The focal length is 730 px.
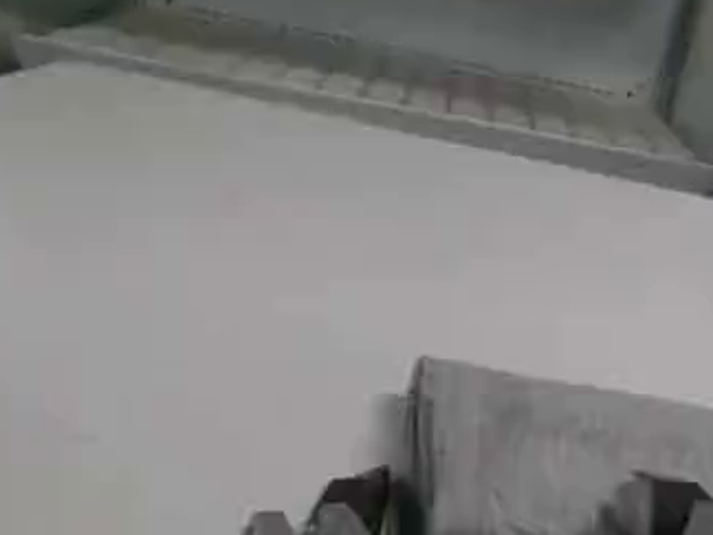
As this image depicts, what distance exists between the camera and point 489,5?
1.232 m

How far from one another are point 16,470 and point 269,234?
7.72 inches

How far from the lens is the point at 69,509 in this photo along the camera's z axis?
0.688 ft

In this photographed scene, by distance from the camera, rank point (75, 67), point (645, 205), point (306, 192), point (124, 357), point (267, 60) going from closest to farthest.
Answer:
point (124, 357), point (306, 192), point (645, 205), point (75, 67), point (267, 60)

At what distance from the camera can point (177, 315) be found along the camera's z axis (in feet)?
1.013

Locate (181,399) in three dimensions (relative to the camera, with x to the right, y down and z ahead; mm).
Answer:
(-59, 46, 260)

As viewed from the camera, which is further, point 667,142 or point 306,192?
point 667,142

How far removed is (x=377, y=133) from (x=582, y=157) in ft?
1.425

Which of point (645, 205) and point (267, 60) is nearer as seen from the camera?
point (645, 205)

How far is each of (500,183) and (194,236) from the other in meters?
0.242

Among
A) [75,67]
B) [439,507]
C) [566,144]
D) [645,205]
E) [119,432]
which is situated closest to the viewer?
[439,507]

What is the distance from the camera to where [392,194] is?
476mm

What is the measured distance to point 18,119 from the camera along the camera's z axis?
0.498 m

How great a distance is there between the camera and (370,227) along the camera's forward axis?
42.1 centimetres

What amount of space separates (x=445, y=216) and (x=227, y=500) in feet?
0.892

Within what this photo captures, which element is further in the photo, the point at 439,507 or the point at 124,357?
the point at 124,357

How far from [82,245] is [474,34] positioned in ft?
3.383

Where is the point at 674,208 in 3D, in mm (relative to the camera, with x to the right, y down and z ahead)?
(249, -47, 542)

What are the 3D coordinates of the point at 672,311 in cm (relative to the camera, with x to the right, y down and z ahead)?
(17.1, 2.3, 37.3)

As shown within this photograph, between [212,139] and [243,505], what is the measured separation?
0.348m

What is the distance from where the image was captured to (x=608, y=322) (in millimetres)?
353

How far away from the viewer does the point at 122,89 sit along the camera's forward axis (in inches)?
23.52

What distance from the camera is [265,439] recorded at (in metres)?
0.245
